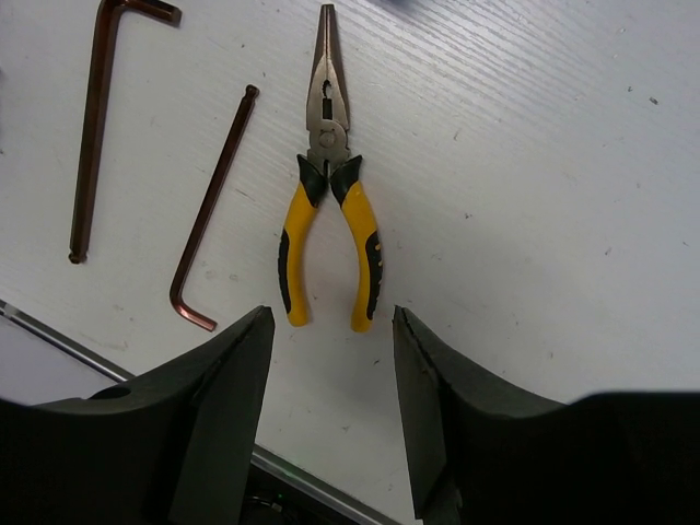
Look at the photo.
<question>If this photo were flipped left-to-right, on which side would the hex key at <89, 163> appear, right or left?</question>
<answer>right</answer>
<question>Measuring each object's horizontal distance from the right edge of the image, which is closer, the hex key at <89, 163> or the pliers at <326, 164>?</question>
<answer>the pliers</answer>
